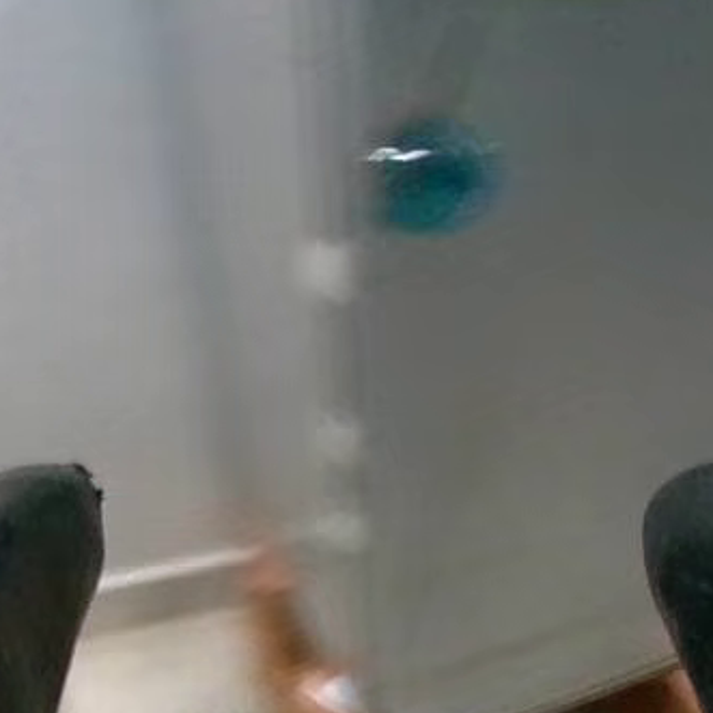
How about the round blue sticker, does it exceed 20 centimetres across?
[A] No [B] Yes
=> A
